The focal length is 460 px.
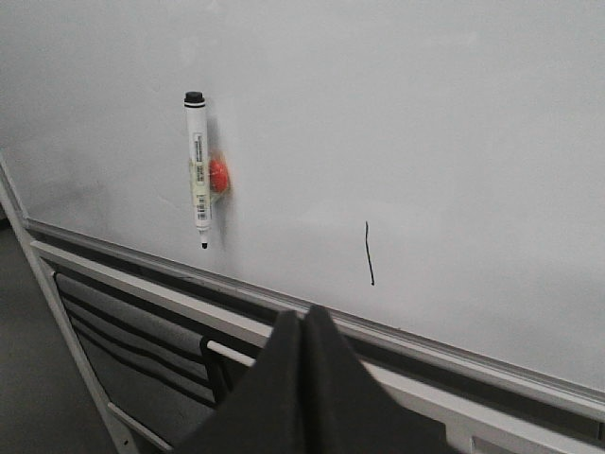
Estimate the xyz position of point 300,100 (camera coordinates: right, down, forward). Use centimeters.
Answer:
(-0.4, -7.9, 31.4)

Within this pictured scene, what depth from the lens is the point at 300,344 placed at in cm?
9.2

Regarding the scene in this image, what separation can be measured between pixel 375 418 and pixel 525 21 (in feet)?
0.70

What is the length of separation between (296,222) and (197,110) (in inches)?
4.47

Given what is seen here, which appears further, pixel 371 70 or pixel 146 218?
pixel 146 218

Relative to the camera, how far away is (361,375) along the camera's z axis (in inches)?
3.18

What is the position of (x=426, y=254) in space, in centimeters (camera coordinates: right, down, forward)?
(7.9, 2.5, 30.3)

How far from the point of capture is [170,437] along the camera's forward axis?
78.0 cm

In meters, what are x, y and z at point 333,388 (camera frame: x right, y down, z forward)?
(0.004, 0.028, 0.077)

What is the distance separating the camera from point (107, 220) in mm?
573

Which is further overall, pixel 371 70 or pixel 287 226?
pixel 287 226

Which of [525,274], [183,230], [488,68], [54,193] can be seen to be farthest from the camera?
[54,193]

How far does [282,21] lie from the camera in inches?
11.75

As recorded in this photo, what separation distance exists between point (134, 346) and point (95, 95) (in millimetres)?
381

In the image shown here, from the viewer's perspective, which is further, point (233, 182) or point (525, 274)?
point (233, 182)

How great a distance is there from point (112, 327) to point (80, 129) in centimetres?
33.2

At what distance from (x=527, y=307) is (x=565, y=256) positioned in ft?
0.14

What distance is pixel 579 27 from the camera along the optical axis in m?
0.21

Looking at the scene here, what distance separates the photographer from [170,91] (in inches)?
15.55

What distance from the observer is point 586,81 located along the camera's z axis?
0.698 feet

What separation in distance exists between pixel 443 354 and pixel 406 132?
0.16 meters

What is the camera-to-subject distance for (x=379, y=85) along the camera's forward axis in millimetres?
274

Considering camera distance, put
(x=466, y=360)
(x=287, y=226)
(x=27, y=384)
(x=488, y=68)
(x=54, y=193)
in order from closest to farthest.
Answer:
(x=488, y=68), (x=466, y=360), (x=287, y=226), (x=54, y=193), (x=27, y=384)
